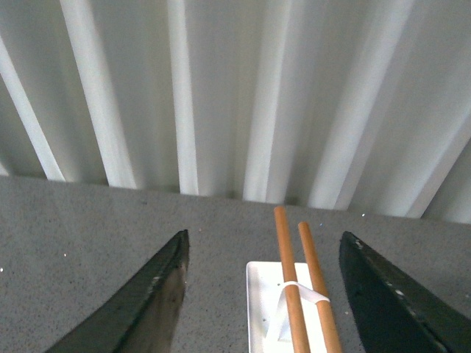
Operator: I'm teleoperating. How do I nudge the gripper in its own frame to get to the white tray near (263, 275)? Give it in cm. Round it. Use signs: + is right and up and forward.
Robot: (4, -30, 26)
